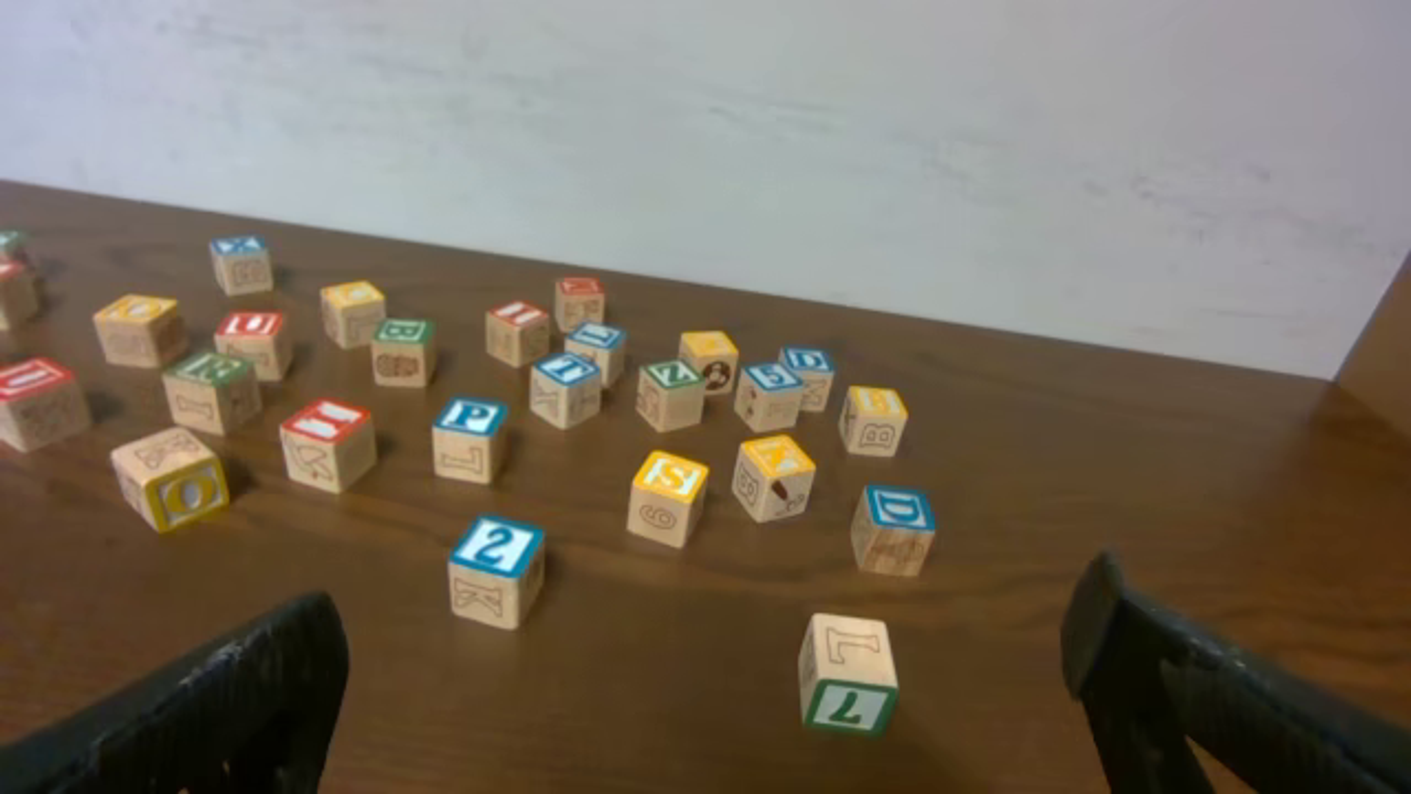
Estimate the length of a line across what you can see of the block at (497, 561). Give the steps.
Actual span ~ 4.2 cm
Edges: (483, 623), (508, 521)
Apparent span = sqrt((508 - 483)**2 + (623 - 521)**2) = 105 px
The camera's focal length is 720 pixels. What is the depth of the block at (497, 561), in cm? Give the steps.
Distance = focal length * actual span / apparent span = 720 * 4.2 / 105 = 28.8 cm
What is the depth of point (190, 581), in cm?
29.1
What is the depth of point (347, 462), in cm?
34.0
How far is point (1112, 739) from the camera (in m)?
0.087
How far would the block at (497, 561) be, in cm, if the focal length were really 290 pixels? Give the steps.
Distance = focal length * actual span / apparent span = 290 * 4.2 / 105 = 11.6 cm
